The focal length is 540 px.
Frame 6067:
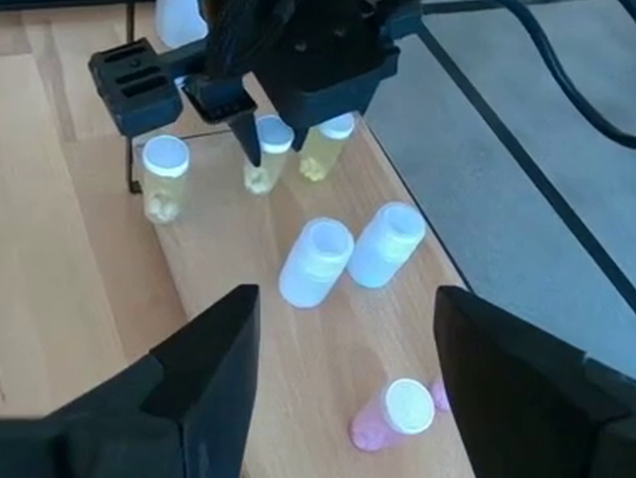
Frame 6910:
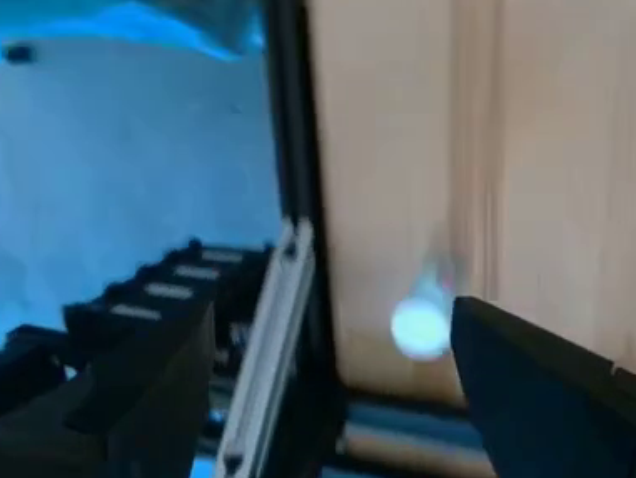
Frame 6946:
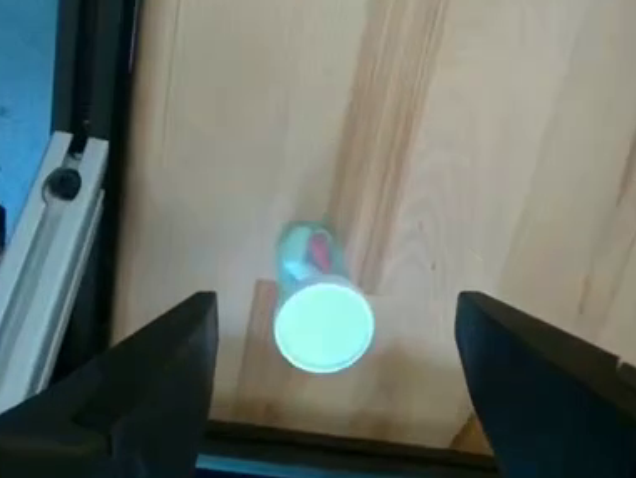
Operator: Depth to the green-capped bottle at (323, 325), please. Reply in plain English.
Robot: Its depth is about 144 mm.
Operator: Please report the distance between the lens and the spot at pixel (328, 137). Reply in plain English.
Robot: I'd estimate 195 mm.
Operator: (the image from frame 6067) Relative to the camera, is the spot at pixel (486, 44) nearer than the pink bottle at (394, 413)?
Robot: No
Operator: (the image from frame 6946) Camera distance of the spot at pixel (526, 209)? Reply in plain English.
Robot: 206 mm.
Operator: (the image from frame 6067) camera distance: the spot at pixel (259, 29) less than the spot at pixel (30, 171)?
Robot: Yes
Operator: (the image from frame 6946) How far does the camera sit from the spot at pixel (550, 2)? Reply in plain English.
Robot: About 183 mm from the camera.
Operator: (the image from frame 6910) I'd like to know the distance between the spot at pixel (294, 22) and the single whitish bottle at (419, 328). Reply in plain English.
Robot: Roughly 174 mm.
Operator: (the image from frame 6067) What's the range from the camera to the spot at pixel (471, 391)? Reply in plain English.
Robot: It's roughly 90 mm from the lens.
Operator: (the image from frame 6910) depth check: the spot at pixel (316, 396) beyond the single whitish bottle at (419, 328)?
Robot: Yes
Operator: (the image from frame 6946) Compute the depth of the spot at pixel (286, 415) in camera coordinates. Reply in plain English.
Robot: Close to 232 mm.
